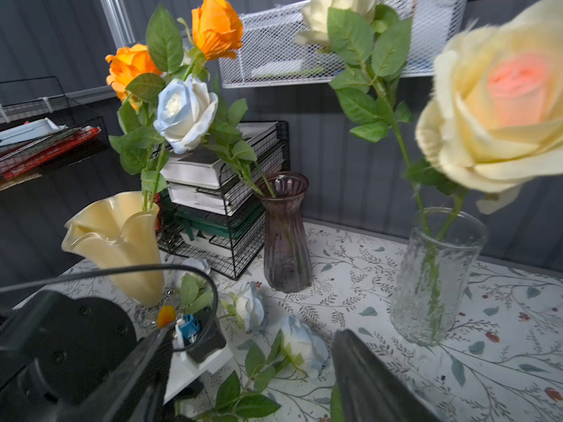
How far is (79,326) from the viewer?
12.8cm

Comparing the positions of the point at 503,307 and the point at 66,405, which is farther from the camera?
the point at 503,307

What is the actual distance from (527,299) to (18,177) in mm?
969

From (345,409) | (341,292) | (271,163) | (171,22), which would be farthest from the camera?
(271,163)

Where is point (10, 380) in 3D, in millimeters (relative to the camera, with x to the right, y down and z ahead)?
(-134, 78, 102)

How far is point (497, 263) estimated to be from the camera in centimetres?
53.3

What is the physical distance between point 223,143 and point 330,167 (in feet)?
1.185

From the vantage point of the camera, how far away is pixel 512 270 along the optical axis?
1.690ft

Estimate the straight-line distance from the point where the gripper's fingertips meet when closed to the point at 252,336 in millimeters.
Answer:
366

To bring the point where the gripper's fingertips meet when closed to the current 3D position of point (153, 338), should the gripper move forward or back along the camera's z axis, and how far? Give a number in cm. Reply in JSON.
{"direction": "back", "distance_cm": 1.9}

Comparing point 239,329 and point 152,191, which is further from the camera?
point 239,329

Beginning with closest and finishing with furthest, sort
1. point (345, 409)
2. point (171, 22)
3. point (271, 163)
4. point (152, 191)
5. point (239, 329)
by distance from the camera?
point (345, 409)
point (171, 22)
point (152, 191)
point (239, 329)
point (271, 163)

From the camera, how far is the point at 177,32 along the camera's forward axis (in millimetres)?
261

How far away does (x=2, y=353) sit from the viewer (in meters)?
0.099

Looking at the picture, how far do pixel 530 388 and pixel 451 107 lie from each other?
1.419ft

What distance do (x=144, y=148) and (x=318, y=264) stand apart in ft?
1.364

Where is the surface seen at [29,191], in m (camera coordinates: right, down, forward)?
(-0.634, -0.046, 0.520)

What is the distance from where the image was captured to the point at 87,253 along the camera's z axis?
31.8 cm

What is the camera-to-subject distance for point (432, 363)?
0.383 m

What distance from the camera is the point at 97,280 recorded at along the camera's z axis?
54.0cm

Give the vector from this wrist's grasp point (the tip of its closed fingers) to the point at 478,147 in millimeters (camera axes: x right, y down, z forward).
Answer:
(100, -76, 23)

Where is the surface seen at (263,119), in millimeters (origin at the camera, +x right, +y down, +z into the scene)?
(-51, -231, 629)

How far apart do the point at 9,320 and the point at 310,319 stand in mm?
410

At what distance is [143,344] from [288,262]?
1.238ft

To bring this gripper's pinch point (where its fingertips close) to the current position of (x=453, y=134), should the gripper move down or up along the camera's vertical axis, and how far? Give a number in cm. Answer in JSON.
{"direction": "up", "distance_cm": 8.3}

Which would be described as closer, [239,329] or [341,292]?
[239,329]

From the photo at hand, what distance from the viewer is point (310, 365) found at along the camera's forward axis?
0.338 meters
